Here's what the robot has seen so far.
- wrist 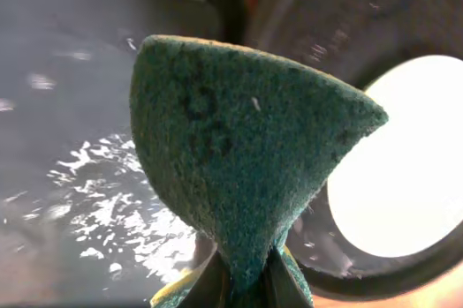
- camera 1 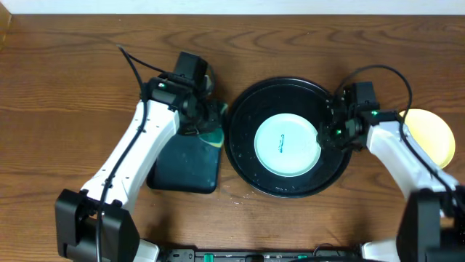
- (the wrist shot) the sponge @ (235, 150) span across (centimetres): 6.3
